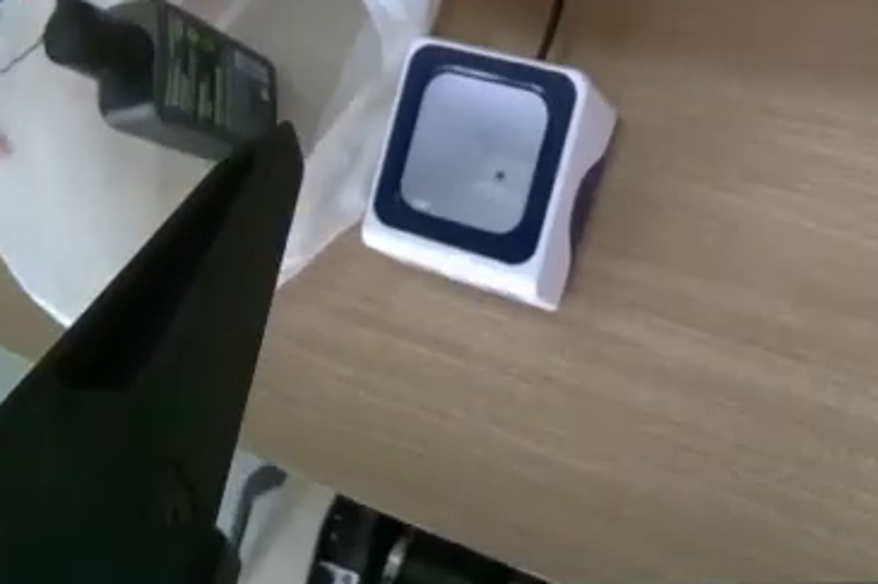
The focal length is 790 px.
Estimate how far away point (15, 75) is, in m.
0.401
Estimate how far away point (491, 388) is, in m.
0.398
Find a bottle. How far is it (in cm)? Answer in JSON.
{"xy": [186, 82], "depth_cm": 39.3}
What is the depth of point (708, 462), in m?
0.365
